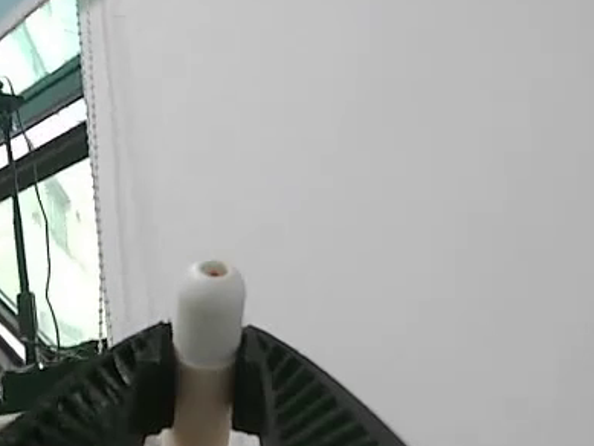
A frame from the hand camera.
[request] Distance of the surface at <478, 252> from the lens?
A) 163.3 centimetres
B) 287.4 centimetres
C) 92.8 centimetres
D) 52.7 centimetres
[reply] D)
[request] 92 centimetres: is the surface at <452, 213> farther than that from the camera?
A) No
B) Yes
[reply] A)
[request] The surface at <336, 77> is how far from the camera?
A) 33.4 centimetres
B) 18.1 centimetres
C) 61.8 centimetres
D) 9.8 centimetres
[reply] C)
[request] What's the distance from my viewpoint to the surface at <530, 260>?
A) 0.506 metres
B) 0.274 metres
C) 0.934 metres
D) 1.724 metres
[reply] A)
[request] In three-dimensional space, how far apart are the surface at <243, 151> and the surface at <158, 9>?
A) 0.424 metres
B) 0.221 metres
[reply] B)
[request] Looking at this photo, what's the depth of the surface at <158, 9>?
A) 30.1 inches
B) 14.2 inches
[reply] A)
